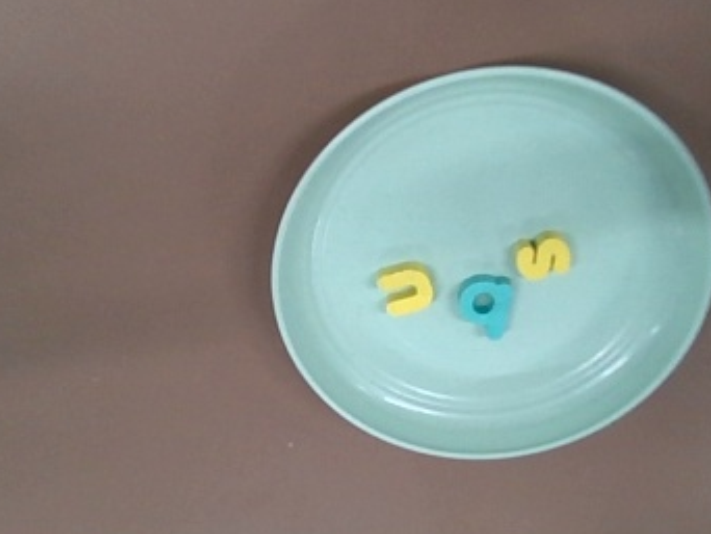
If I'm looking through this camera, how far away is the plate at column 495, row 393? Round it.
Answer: 41cm
